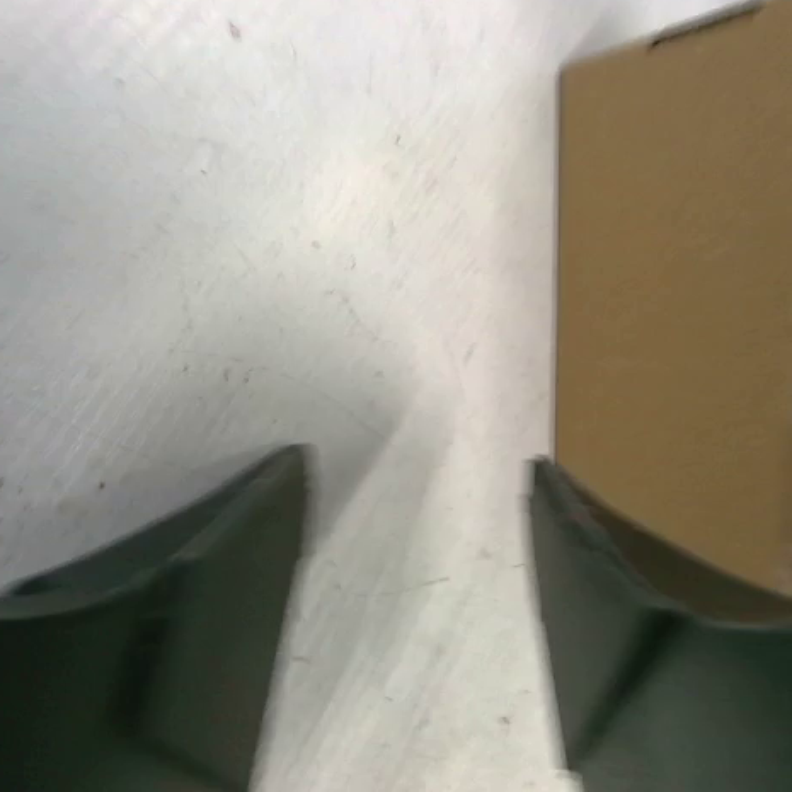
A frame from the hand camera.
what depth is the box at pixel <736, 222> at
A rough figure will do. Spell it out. one hundred sixty-nine millimetres
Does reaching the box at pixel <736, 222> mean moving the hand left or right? right
